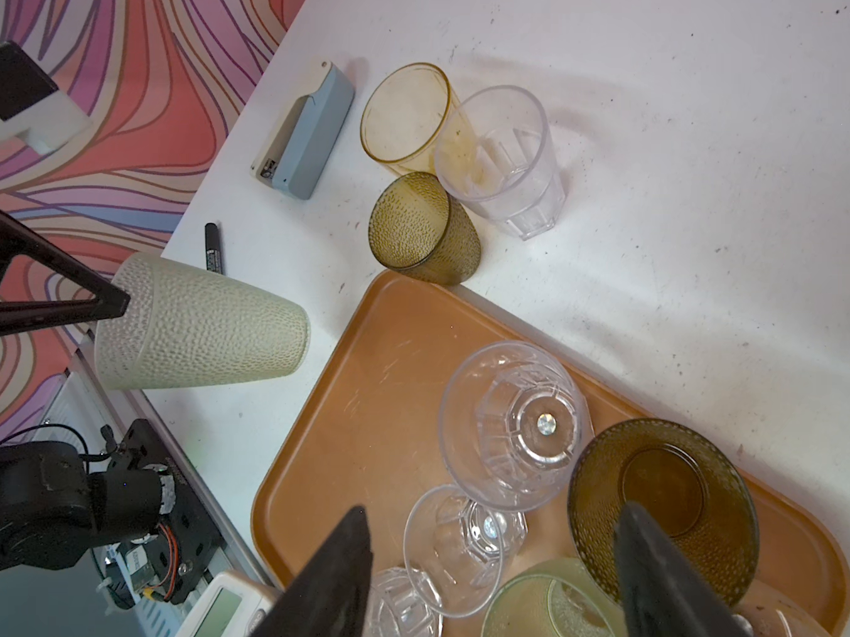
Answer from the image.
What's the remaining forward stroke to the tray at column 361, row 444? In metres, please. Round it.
0.21 m.
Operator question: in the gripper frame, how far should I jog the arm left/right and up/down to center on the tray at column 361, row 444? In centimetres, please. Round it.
Left 10 cm; down 19 cm.
